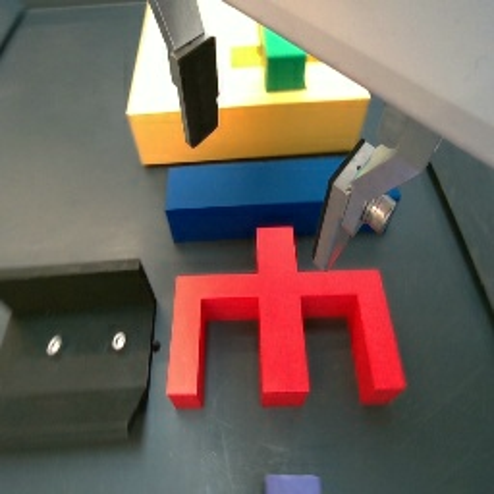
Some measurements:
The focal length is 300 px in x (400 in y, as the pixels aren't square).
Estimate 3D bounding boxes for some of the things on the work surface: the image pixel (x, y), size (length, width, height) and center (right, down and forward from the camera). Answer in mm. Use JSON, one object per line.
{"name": "red plastic block", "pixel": [278, 296], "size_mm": [155, 100, 30], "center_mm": [24, 39, 232]}

